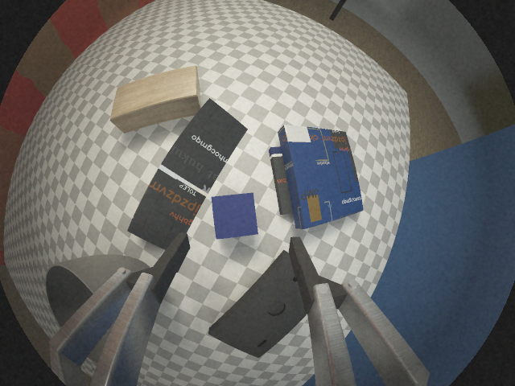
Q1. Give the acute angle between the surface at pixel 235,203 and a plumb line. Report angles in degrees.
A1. 90 degrees

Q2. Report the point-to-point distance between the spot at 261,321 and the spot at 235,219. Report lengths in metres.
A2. 0.116 m

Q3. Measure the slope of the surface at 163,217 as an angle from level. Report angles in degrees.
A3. 26 degrees

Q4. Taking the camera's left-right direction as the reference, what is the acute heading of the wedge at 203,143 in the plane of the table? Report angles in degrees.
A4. 62 degrees

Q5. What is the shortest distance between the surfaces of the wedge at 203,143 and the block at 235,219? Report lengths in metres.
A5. 0.009 m

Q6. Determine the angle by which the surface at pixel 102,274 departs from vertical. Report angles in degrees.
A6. 2 degrees

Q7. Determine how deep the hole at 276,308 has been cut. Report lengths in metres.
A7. 0.004 m

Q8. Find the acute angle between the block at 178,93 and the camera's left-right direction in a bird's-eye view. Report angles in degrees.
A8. 11 degrees

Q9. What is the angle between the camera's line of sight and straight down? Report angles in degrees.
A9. 12 degrees

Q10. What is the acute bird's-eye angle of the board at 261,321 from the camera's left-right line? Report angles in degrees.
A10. 49 degrees

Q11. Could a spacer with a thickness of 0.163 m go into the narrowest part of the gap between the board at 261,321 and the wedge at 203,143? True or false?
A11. False

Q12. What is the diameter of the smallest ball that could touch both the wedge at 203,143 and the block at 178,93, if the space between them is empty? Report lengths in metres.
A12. 0.006 m

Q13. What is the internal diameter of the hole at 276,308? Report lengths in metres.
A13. 0.020 m

